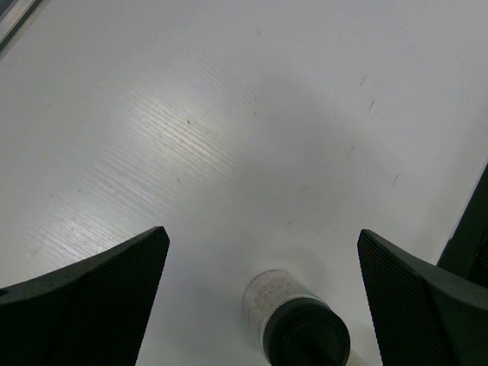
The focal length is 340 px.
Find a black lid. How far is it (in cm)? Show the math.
Location: (306, 338)
Endpoints: (263, 344), (349, 344)
Size in the image = 349 − 263 = 86 px
Physical size ≈ 6.3 cm
Distance = focal length × physical size / size in the image = 340 × 6.3 / 86 = 24.9 cm
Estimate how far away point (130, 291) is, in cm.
11.4
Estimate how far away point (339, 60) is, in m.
0.35
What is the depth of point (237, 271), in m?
0.33
